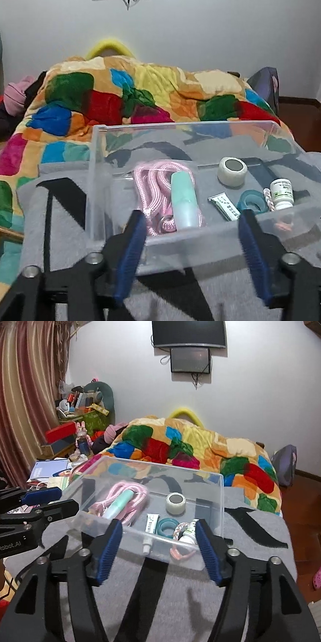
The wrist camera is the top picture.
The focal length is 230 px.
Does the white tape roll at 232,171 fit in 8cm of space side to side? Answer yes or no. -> Yes
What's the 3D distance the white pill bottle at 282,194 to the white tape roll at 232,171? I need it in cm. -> About 7.1cm
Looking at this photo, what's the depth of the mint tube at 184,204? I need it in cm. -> About 21.5cm
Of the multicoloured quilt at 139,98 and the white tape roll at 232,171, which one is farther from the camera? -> The multicoloured quilt
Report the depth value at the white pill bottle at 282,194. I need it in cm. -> About 26.2cm
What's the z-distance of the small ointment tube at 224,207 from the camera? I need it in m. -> About 0.263m
